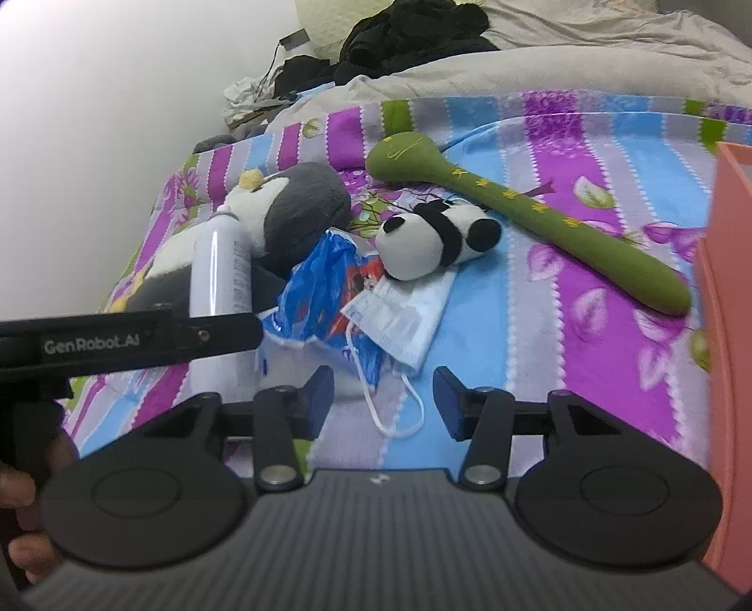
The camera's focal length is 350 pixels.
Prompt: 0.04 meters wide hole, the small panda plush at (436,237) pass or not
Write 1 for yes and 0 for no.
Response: 0

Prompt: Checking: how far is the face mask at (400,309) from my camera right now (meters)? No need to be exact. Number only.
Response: 0.28

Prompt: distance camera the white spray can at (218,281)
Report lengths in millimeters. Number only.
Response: 283

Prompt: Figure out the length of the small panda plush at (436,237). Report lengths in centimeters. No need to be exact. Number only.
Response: 10

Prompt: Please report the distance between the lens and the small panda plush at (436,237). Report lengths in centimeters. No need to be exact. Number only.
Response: 29

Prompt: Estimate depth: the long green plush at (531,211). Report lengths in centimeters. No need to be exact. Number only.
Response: 29

